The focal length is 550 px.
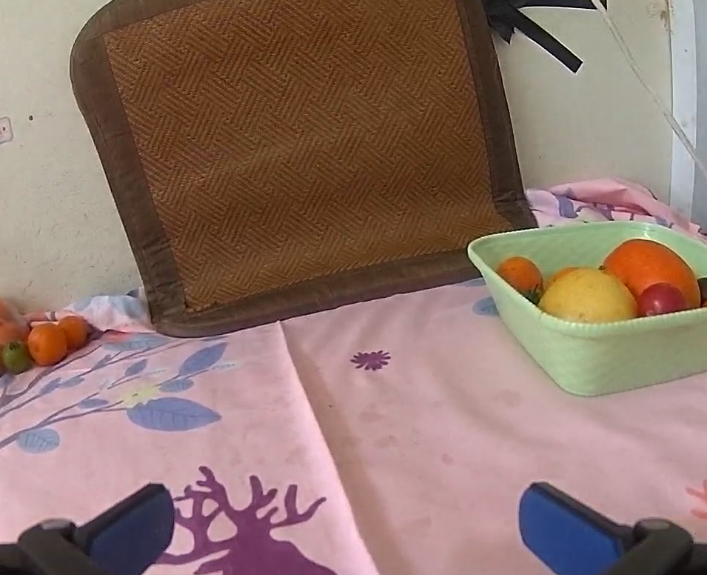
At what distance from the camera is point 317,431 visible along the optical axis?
10.68 inches

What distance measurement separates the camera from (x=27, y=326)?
0.462 meters

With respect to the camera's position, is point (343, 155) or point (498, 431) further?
point (343, 155)

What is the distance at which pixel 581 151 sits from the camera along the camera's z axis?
573 millimetres

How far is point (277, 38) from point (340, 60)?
0.059m

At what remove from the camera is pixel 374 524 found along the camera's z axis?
219 mm

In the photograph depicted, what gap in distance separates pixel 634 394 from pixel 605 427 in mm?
38

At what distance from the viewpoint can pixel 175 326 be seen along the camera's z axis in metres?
0.453

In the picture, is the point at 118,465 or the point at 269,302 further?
the point at 269,302

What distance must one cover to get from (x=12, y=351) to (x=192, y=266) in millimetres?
187

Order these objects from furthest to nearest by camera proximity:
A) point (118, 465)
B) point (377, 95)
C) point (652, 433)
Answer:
1. point (377, 95)
2. point (118, 465)
3. point (652, 433)

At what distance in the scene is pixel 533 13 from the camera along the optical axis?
507 mm

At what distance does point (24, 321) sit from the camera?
1.534ft

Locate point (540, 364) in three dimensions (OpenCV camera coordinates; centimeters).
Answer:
(11.0, 4.3, 30.8)

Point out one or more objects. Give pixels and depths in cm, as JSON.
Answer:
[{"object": "green basket", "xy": [659, 348], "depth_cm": 26.1}, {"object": "pink patterned cloth", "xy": [415, 415], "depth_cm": 28.8}, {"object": "lemon", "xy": [589, 296], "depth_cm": 27.1}]

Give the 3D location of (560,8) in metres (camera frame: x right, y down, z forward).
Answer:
(0.218, -0.307, 0.511)

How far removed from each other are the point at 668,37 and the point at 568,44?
159mm

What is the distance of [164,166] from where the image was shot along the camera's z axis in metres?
0.470
